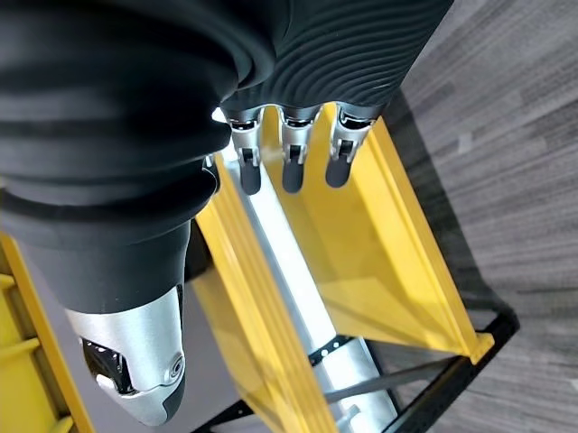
**delta depth the point at 302,394 vs the point at 288,99?
(A) 24.3 cm
(B) 13.1 cm
(C) 7.1 cm**
(A)

**Seen from the camera, which is farther off, the point at 38,52 or the point at 396,216?
(A) the point at 38,52
(B) the point at 396,216**
(B)

**the depth at the point at 69,206?
(A) 5.3 cm
(B) 21.5 cm
(C) 2.6 cm
(D) 10.7 cm**
(A)

